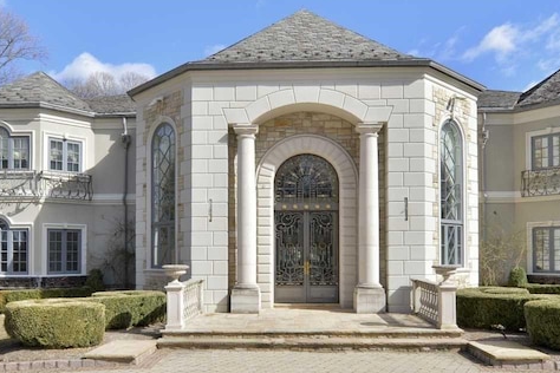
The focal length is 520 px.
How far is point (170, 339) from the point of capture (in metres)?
10.2

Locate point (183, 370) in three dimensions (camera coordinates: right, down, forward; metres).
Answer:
(-1.62, 3.09, 8.39)

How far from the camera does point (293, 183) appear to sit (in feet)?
47.6

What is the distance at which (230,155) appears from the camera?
13.9m

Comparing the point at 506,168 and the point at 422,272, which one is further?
the point at 506,168

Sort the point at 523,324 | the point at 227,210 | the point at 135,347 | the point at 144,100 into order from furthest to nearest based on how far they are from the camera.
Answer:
the point at 144,100
the point at 227,210
the point at 523,324
the point at 135,347

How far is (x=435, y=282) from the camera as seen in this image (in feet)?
39.6

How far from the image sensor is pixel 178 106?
14.4 metres

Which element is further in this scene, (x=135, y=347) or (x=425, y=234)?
(x=425, y=234)

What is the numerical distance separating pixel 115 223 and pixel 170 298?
1040 centimetres

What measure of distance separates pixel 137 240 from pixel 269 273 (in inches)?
176

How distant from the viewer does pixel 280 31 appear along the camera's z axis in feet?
52.2

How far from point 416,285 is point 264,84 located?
646 cm

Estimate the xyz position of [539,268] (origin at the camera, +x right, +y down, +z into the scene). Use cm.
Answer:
(939, 303, 1864)

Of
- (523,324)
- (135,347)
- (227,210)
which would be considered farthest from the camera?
(227,210)

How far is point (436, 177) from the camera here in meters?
14.0

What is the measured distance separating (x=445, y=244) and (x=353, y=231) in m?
2.68

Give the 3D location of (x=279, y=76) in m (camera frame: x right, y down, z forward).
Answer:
(-0.03, -2.83, 13.77)

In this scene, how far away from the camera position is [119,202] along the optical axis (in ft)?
66.2

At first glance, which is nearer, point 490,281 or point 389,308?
point 389,308

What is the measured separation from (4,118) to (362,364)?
16.4 meters

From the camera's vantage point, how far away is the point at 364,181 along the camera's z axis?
13.4 meters

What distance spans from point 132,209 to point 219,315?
918 centimetres
